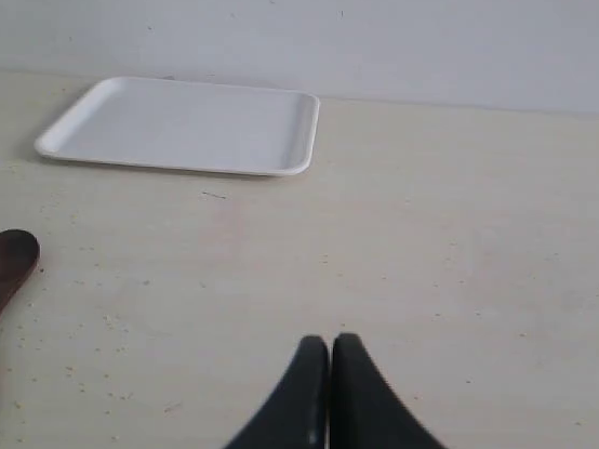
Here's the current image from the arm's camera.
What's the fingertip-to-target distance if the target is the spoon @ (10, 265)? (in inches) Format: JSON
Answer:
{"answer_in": 13.5}
